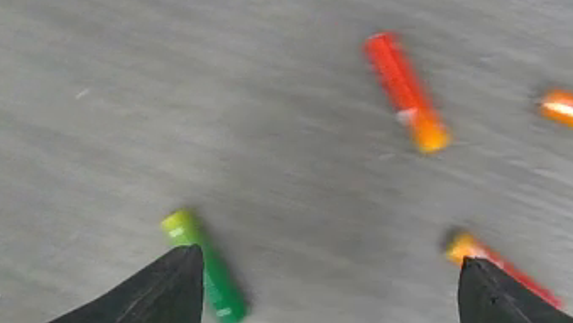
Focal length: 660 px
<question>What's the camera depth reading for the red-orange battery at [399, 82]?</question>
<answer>0.218 m</answer>
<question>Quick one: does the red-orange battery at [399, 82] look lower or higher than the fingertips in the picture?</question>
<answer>higher</answer>
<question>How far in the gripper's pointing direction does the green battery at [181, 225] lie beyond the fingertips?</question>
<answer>0.049 m</answer>
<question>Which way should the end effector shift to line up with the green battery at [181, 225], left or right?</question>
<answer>left</answer>
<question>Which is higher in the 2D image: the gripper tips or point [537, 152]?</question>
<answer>point [537, 152]</answer>
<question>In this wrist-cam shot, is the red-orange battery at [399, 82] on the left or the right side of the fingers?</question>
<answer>right</answer>
